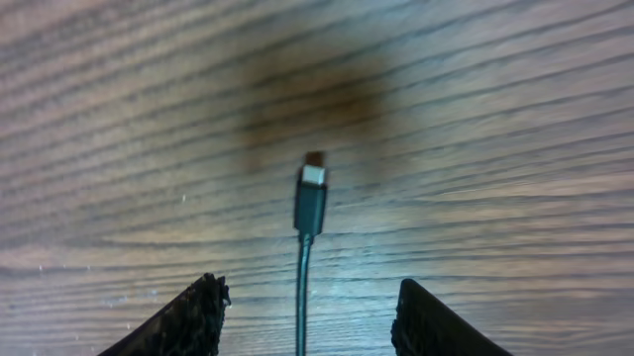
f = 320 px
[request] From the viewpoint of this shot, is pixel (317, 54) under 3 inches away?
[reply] No
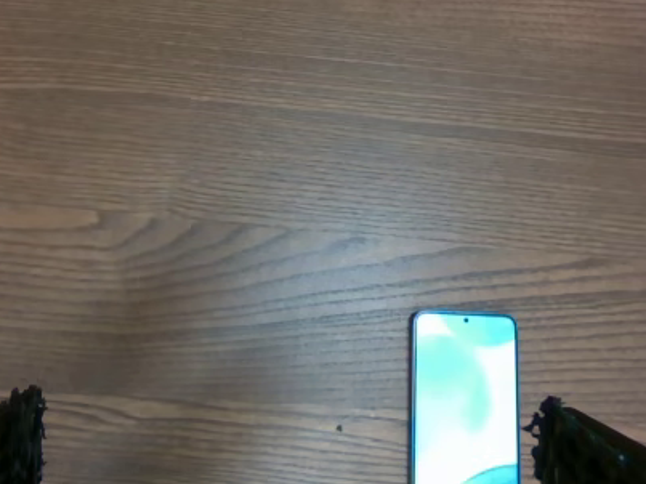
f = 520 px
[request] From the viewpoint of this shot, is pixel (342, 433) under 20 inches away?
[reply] Yes
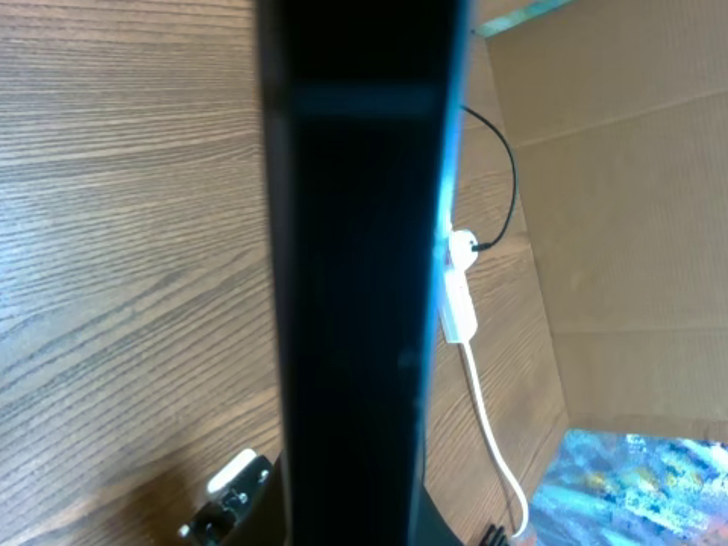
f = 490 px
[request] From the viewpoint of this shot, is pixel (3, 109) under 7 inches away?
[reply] No
